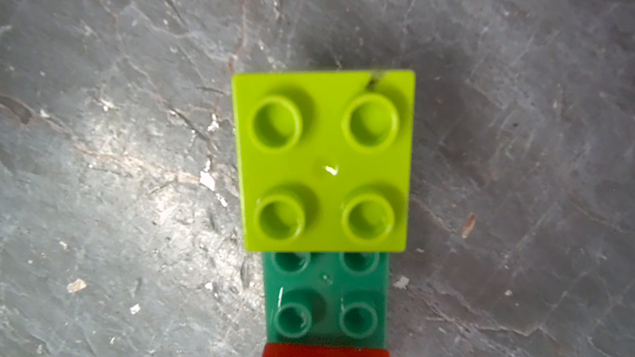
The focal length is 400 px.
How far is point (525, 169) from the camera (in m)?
0.110
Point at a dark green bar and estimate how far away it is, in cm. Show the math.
Location: (327, 298)
Endpoints: (265, 300), (386, 300)
Span in pixels = 386 − 265 = 121 px
Physical span ≈ 2.9 cm
Depth = focal length × physical span ÷ span in pixels = 400 × 2.9 ÷ 121 = 9.6 cm
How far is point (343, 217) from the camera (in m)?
0.077
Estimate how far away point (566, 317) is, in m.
0.122
